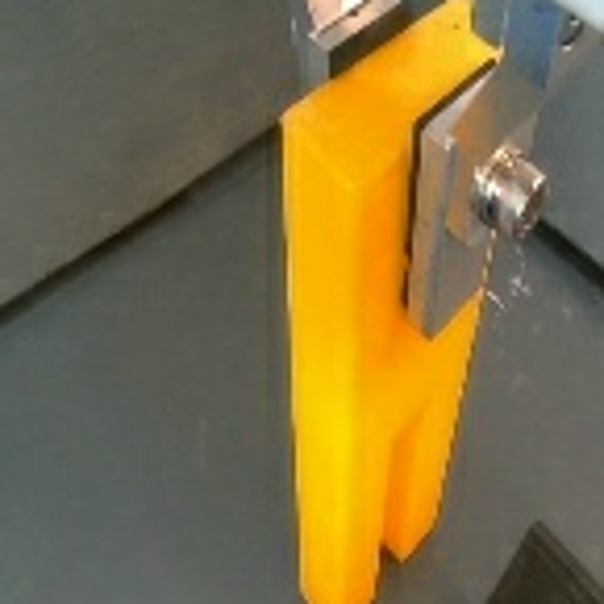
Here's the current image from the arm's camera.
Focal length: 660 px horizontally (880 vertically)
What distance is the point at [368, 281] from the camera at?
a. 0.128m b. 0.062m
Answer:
a.
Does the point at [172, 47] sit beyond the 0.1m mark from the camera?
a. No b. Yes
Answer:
b.
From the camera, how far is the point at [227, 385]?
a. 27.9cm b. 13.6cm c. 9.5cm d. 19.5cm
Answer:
a.
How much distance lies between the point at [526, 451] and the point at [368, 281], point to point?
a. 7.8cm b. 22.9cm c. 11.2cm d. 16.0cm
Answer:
d.
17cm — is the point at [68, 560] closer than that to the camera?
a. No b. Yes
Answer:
a.
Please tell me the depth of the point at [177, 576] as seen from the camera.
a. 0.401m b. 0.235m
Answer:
b.
